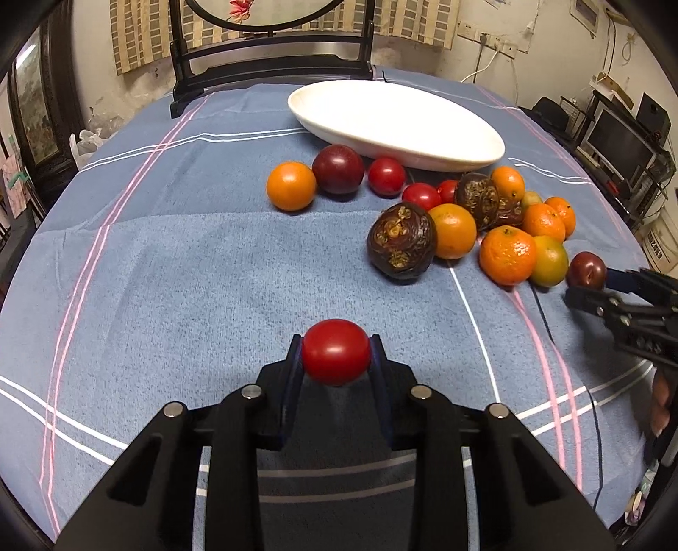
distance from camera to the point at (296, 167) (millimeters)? About 167 mm.
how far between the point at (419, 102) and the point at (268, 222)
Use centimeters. About 31.7 cm.
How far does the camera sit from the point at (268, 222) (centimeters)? About 17.4 cm.
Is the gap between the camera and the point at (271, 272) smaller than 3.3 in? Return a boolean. False
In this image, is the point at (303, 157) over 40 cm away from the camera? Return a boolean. False
